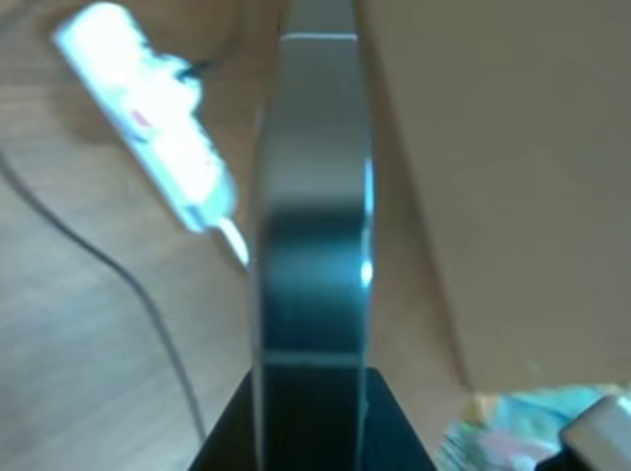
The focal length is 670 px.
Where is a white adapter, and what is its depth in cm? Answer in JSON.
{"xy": [146, 94], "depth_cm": 49.9}
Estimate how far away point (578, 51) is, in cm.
87.6
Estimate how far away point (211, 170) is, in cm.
58.8
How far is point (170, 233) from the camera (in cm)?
56.1
